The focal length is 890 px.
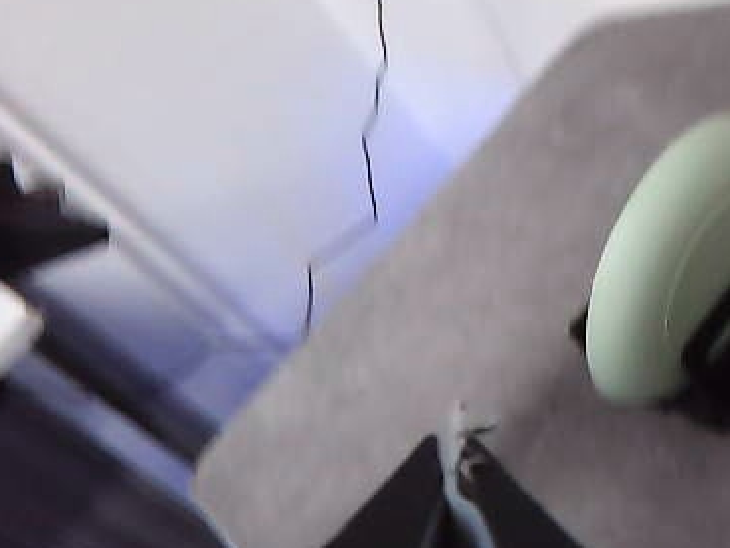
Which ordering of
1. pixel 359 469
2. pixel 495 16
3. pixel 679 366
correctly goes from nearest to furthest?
pixel 679 366
pixel 359 469
pixel 495 16

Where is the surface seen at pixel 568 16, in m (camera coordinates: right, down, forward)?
(0.264, -0.335, 1.145)

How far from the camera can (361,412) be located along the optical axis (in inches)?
33.75

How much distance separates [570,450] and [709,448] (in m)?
0.109

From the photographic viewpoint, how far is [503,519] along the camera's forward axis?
0.100 metres

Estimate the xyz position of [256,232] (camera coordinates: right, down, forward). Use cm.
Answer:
(-19.4, -7.4, 162.8)

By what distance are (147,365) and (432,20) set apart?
2.615ft

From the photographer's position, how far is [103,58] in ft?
4.794

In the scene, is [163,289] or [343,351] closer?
[343,351]

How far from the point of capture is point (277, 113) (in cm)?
158.1

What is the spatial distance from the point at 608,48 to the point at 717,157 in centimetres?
59.5

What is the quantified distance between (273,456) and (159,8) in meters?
0.859

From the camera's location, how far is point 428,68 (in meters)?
1.489

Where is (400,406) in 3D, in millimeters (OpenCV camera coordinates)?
(33, 123, 822)

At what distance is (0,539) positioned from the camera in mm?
1655

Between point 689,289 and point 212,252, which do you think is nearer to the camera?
point 689,289

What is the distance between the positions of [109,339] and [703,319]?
49.55 inches

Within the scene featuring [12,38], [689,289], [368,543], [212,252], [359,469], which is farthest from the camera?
[212,252]

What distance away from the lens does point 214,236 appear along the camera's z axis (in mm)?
1605

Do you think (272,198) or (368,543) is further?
(272,198)

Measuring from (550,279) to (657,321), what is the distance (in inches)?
11.38

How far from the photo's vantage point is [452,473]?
114 millimetres

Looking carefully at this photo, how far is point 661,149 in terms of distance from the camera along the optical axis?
834 millimetres
